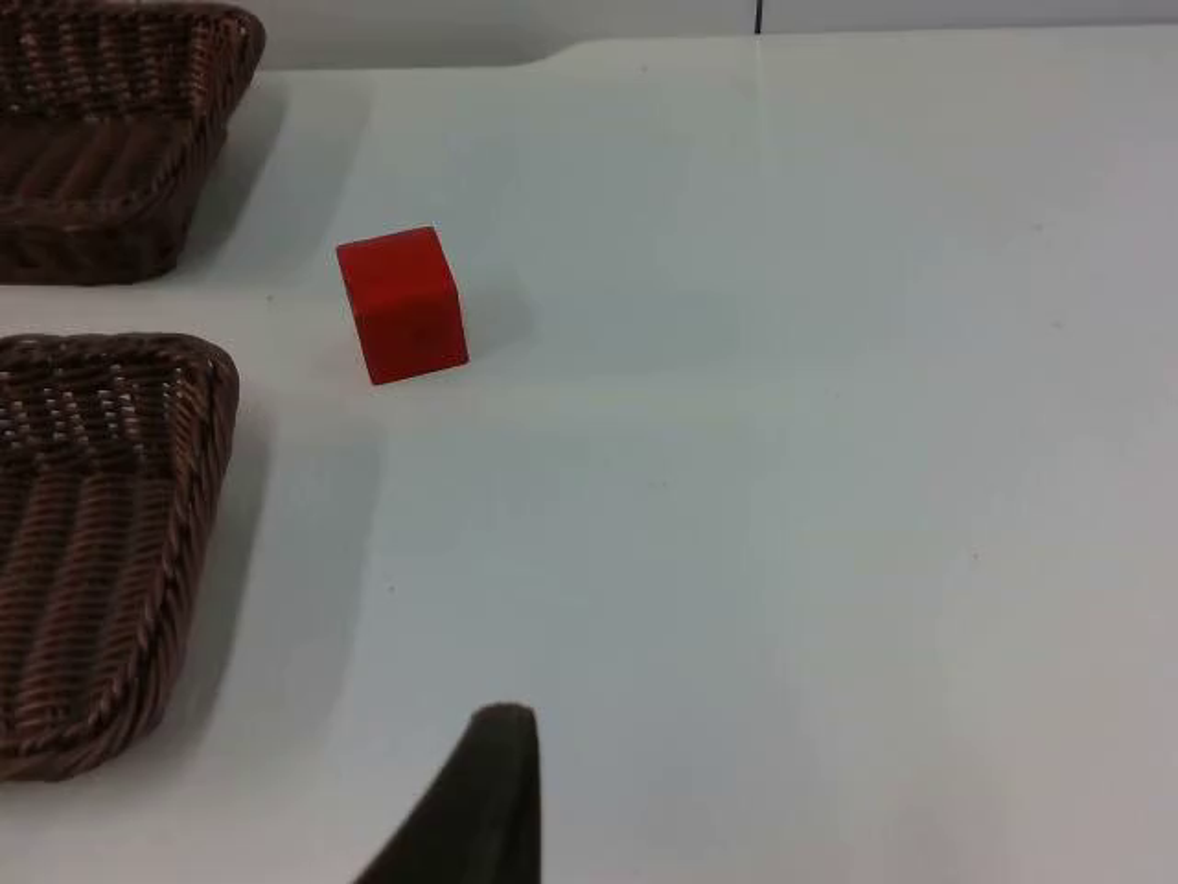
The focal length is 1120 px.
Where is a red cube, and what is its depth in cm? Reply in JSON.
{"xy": [402, 293], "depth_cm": 51.3}
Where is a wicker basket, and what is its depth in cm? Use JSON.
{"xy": [116, 424], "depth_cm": 48.7}
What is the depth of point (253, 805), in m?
0.41
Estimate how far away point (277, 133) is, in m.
0.68
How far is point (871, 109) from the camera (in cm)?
67.5
